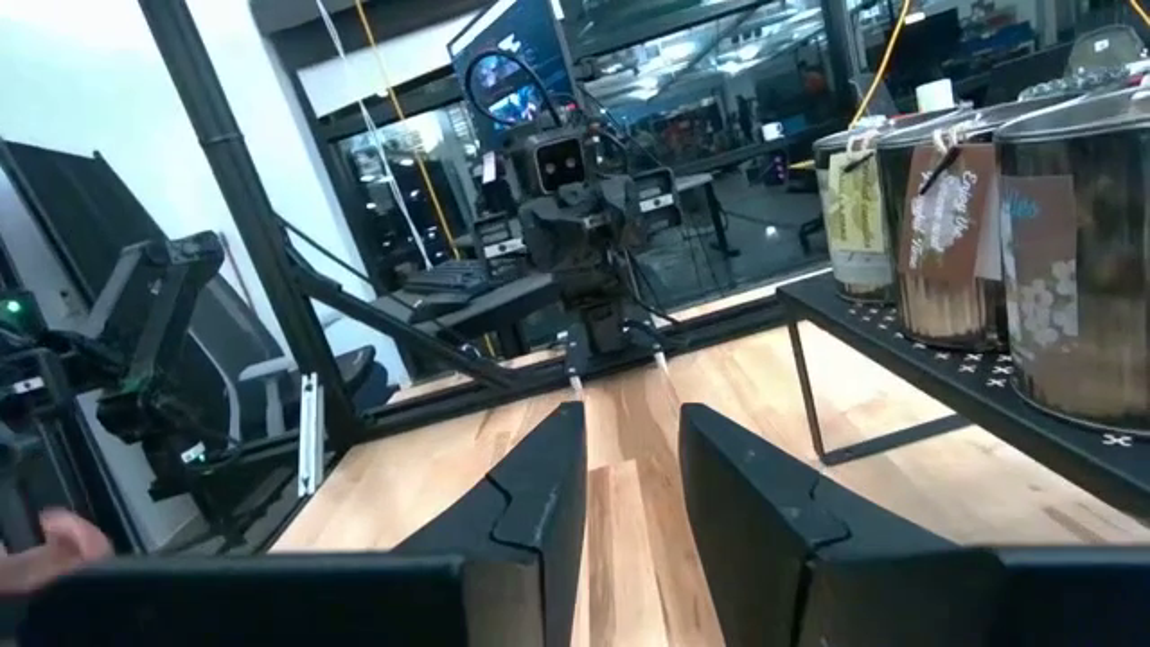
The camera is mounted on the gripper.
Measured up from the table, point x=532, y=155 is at 27.4 cm.
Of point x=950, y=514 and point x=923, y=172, point x=923, y=172 is higher.
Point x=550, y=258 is 19.0 cm above the table.
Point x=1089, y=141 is 22.8 cm above the table.
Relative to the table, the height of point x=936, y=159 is 22.3 cm.
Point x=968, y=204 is 20.7 cm above the table.
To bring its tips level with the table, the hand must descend 21.6 cm.
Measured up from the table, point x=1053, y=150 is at 22.7 cm.
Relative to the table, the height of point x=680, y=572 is 0.0 cm.
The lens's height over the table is 26.6 cm.
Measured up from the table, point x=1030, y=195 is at 21.5 cm.
